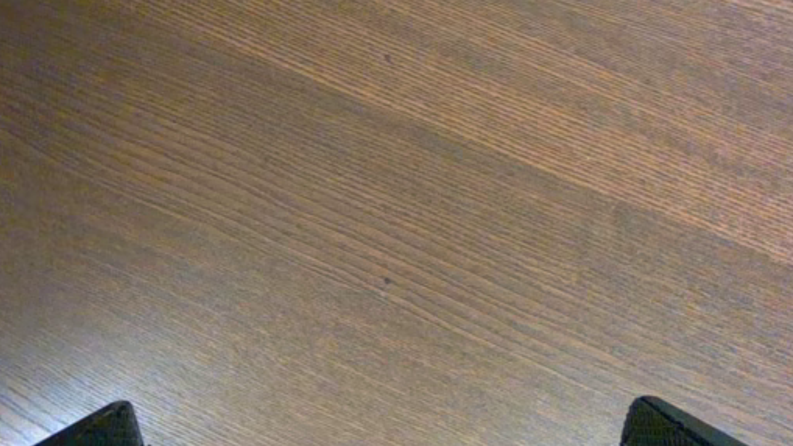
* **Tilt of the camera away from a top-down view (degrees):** 5
